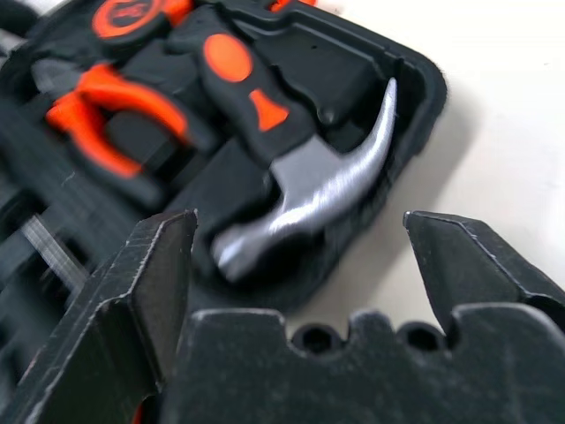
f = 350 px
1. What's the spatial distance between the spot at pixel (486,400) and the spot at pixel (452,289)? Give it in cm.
4.1 cm
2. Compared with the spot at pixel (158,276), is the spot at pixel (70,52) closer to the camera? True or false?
false
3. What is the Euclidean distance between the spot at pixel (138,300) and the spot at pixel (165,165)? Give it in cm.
11.1 cm
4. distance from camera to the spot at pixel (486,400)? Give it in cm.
4.2 cm
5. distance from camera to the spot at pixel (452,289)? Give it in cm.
8.1 cm
